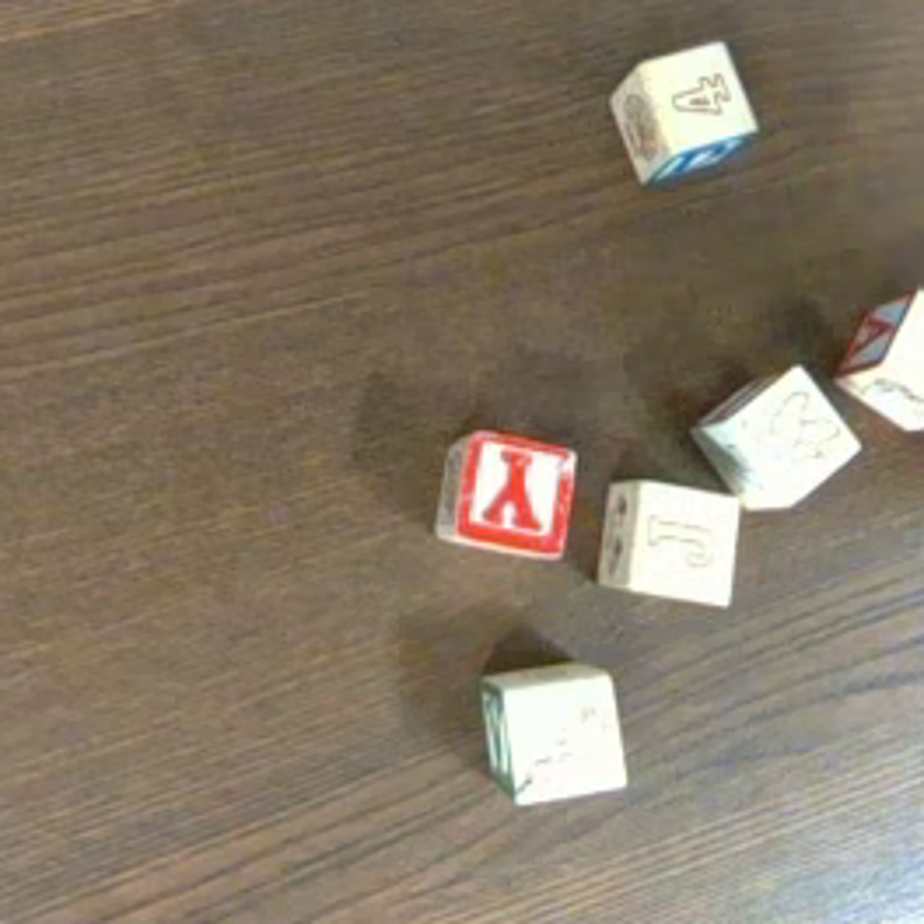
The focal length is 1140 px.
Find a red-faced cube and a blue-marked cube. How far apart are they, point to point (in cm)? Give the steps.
Red-faced cube: at (512, 474), depth ≈ 31.3 cm
Blue-marked cube: at (684, 103), depth ≈ 34.4 cm
Offset across the image ≈ 12.1 cm
Depth offset = 34.4 − 31.3 = 3.1 cm
Distance = √(offset across the image² + depth offset²) = √(12.1² + 3.1²) = 12.5 cm
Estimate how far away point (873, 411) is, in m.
0.365
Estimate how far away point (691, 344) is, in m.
0.362
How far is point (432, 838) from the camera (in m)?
0.320
